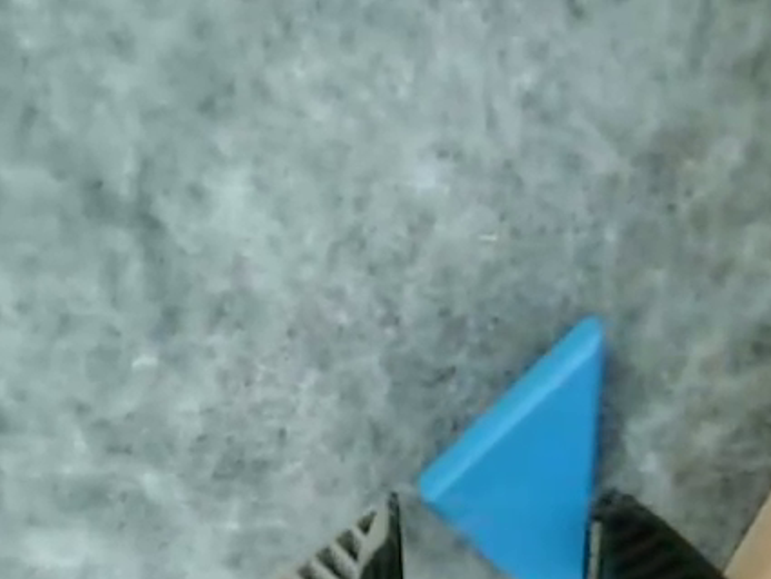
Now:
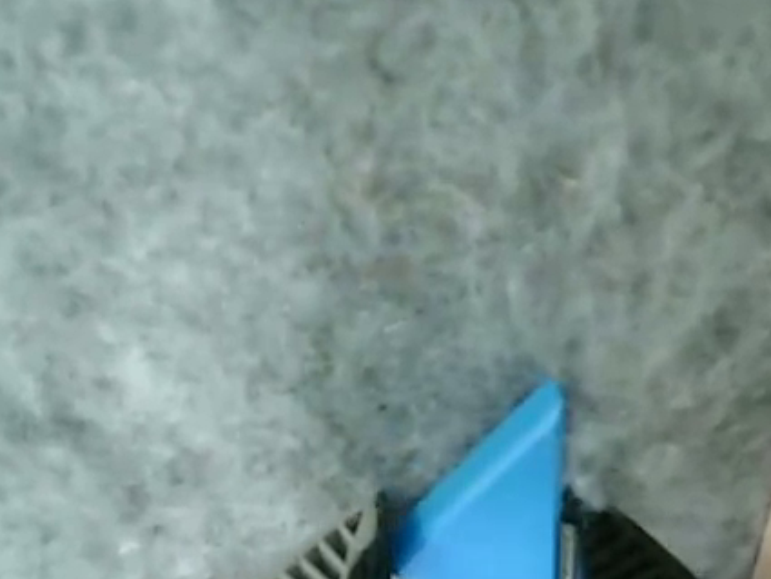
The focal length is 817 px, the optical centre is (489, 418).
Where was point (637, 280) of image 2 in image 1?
[710, 272]
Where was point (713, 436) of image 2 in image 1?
[718, 447]
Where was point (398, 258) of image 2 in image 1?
[521, 173]
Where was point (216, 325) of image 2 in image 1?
[331, 172]
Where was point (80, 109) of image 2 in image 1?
out of view
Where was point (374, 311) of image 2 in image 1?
[478, 214]
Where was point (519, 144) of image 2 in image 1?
[664, 113]
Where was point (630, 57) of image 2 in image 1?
out of view
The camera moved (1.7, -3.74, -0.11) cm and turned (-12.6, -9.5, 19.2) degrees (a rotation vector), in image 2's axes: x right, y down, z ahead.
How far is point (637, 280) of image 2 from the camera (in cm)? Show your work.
Match in image 1: (710, 272)
Lens distortion: small
With the camera's turn undone = (710, 272) rotated by (12.6, 9.5, -19.2) degrees = (783, -37)
Disparity in y = -37 - 280 = -317 px
Pixels from centre = -37 - 418 = -455 px
Depth = (focal length * move down - pixels from centre * move ahead) / disparity = (817 * (-3.74) - (-455) * (-0.11)) / (-317) = (-3055.58 - 50.05) / (-317) = -3105.63 / (-317) = 9.8 cm
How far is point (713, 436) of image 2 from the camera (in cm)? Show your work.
Match in image 1: (718, 447)
Lens distortion: small
With the camera's turn undone = (718, 447) rotated by (12.6, 9.5, -19.2) degrees = (844, 155)
Disparity in y = 155 - 436 = -281 px
Pixels from centre = 155 - 418 = -263 px
Depth = (focal length * move down - pixels from centre * move ahead) / disparity = (817 * (-3.74) - (-263) * (-0.11)) / (-281) = (-3055.58 - 28.93) / (-281) = -3084.51 / (-281) = 11.0 cm
